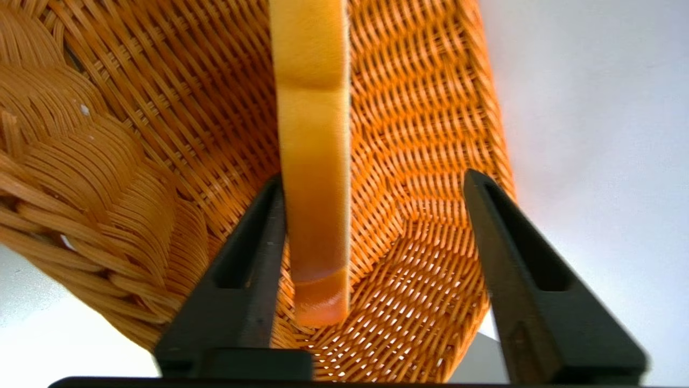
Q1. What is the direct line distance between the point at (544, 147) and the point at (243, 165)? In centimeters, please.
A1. Close to 18.3 cm.

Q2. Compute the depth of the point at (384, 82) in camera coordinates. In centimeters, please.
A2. It's about 21.3 cm away.

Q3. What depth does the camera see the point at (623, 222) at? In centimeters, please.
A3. That's 22.0 cm.

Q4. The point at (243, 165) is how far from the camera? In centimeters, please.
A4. Around 18.2 cm.

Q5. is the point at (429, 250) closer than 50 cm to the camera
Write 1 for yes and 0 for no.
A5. 1

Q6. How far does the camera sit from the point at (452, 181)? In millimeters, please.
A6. 241 mm from the camera.

